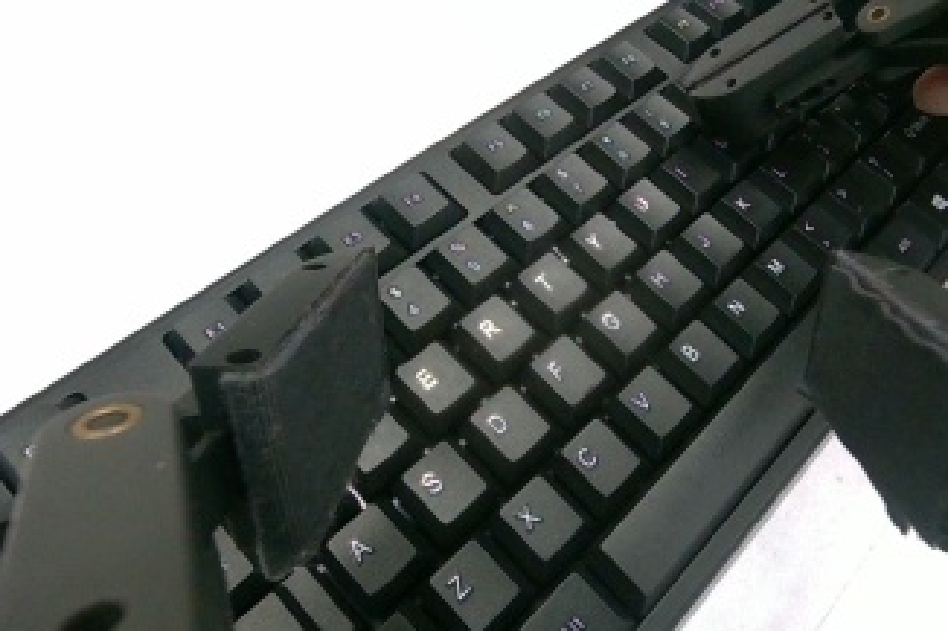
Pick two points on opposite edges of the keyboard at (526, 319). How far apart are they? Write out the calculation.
True size ≈ 13.0 cm
Opposite edges: (423, 156), (700, 593)
Size in the image = √((700 - 423)² + (593 - 156)²) = 517 px
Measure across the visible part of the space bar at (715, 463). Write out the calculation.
True size ≈ 1.6 cm
Opposite edges: (692, 444), (745, 488)
Size in the image = √((745 - 692)² + (488 - 444)²) = 69 px
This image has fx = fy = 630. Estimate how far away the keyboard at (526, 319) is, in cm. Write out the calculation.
Distance from the camera = focal length · true size / size in the image = 630 · 13.0 / 517 = 15.8 cm
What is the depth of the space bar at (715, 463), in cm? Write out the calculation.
Distance from the camera = focal length · true size / size in the image = 630 · 1.6 / 69 = 14.6 cm
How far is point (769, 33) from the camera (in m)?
0.17
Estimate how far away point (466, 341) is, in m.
0.15
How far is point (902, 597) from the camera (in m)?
0.15
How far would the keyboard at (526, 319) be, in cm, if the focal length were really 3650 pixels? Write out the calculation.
Distance from the camera = focal length · true size / size in the image = 3650 · 13.0 / 517 = 91.8 cm
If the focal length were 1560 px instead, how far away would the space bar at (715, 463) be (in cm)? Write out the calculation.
Distance from the camera = focal length · true size / size in the image = 1560 · 1.6 / 69 = 36.2 cm
